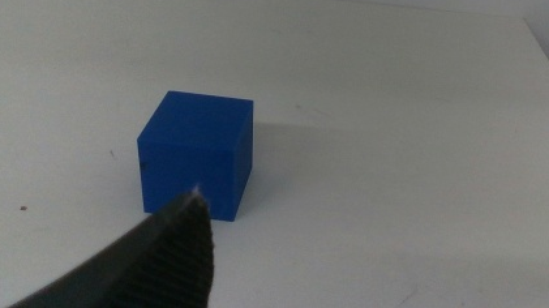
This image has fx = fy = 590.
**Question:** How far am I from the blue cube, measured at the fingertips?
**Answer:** The distance from the fingertips to the blue cube is 22.1 centimetres.

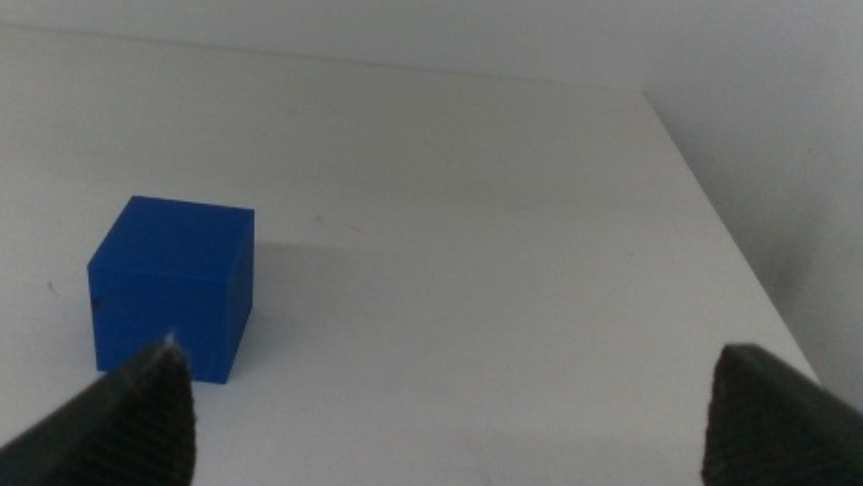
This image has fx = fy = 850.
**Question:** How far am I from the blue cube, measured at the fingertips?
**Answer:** The distance from the fingertips to the blue cube is 22.1 centimetres.

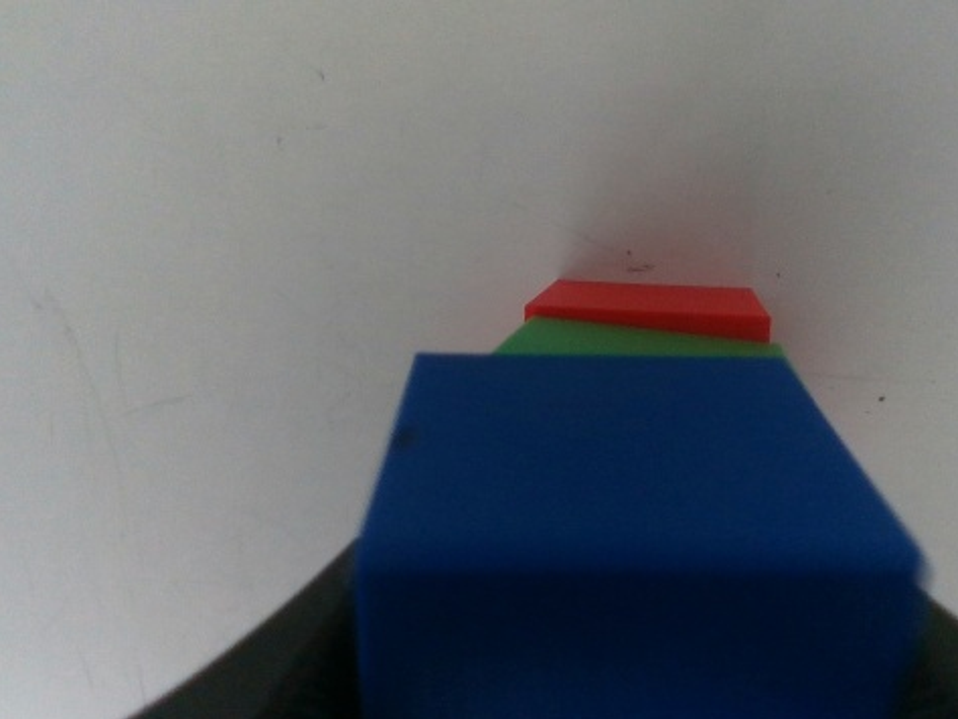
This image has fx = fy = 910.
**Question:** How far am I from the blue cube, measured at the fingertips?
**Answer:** The distance from the fingertips to the blue cube is 3.5 centimetres.

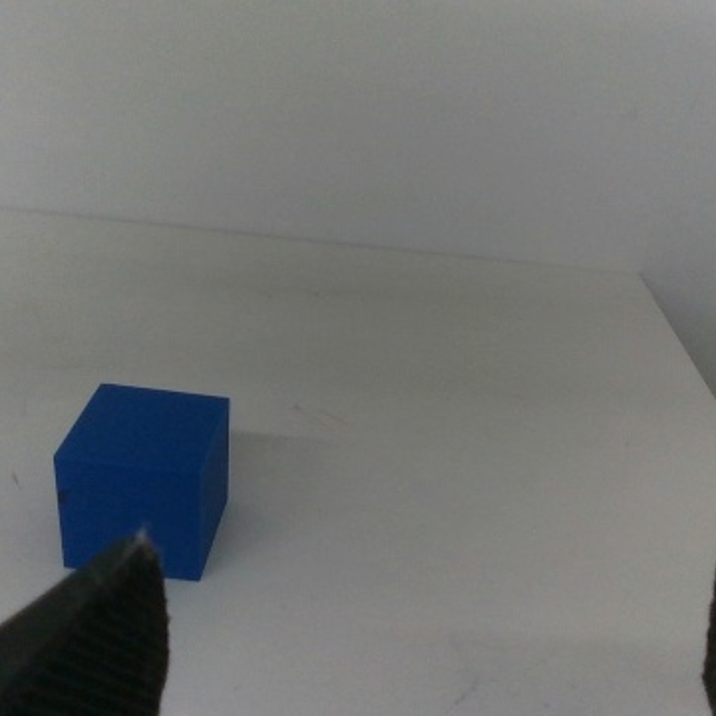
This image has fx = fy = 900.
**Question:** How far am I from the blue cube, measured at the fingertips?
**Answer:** The distance from the fingertips to the blue cube is 22.2 centimetres.

